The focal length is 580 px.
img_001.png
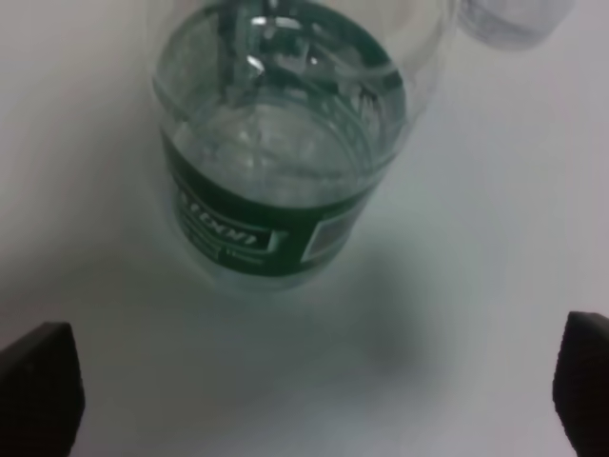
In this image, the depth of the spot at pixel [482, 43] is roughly 26 centimetres.
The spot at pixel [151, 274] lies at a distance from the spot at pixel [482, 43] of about 17 centimetres.
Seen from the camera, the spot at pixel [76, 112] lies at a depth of 20 centimetres.
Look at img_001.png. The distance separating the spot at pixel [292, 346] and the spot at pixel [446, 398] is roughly 5 centimetres.
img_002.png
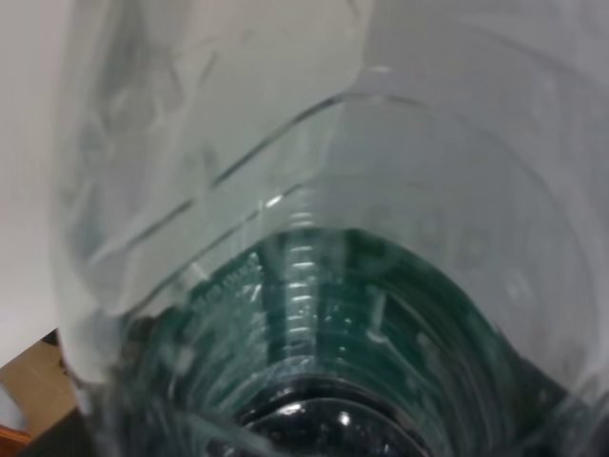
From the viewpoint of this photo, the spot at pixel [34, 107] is 23 centimetres away.
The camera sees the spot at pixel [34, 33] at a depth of 21 centimetres.
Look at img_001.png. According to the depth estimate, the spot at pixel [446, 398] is 19 centimetres from the camera.
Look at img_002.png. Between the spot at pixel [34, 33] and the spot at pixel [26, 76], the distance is 2 centimetres.
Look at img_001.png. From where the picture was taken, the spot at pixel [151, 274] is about 19 centimetres away.
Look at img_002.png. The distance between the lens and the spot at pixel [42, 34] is 21 centimetres.
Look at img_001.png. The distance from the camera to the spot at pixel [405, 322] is 20 centimetres.
